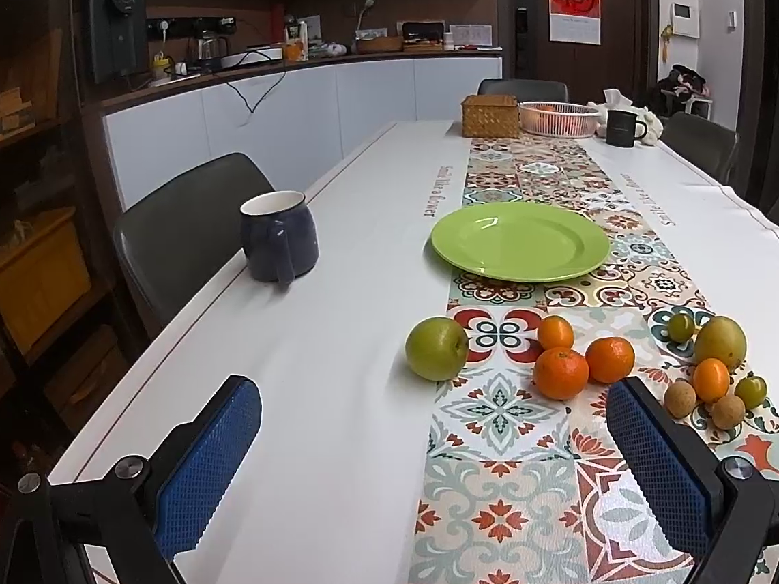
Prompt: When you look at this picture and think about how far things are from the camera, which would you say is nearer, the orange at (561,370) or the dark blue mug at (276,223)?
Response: the orange

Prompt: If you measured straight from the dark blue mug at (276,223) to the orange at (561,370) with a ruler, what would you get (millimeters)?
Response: 321 mm

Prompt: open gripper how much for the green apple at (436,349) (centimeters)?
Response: 4.8 cm

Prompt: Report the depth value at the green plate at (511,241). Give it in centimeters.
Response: 52.6 cm

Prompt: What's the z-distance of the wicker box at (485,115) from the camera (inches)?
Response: 43.1 in

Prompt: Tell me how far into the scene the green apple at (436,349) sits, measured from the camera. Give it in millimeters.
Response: 301 mm

